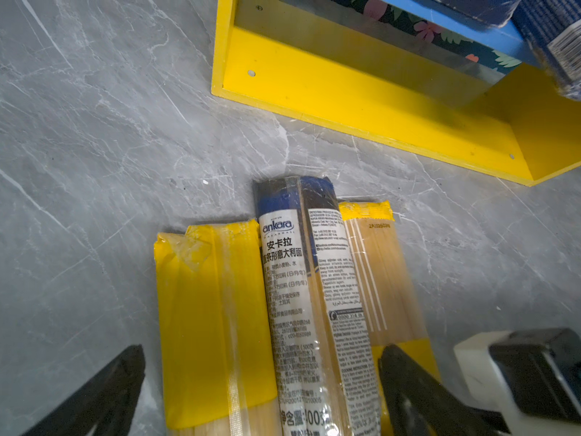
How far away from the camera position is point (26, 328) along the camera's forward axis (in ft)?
0.485

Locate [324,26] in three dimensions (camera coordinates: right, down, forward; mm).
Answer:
(50, -277, 388)

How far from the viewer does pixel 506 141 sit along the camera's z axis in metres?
0.440

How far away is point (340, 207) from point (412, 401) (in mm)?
183

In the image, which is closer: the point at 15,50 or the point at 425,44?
the point at 15,50

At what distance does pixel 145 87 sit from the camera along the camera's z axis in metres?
0.251

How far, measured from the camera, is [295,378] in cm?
17.9

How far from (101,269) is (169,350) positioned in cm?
8.3

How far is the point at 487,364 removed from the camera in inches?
5.57

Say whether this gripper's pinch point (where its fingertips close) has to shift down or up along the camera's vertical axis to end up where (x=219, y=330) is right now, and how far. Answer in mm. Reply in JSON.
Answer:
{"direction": "down", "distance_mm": 23}

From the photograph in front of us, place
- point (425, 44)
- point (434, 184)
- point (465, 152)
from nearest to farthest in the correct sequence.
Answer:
point (434, 184), point (465, 152), point (425, 44)

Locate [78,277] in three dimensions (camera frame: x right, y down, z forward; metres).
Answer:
(-0.163, 0.043, 0.169)

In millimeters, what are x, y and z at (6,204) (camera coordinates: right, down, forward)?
(-224, -11, 168)

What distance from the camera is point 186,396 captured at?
0.495 feet

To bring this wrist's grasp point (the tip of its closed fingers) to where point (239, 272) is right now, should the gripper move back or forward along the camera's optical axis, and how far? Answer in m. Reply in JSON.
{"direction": "forward", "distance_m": 0.097}

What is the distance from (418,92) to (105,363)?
49.7 centimetres

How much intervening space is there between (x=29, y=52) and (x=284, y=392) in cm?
37.7

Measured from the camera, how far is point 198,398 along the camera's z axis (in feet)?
0.496

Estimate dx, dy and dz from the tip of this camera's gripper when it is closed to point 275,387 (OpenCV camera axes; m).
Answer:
(0.000, 0.061, 0.079)

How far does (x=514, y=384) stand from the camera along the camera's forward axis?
134 mm

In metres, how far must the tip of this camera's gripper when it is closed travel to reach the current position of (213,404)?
0.093

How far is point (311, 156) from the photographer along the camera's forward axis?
297 mm

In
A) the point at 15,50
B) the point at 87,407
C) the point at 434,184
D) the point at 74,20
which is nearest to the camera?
the point at 87,407

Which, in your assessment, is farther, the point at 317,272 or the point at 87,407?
the point at 317,272

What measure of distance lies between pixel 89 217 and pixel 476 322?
0.402m

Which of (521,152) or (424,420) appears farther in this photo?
(521,152)
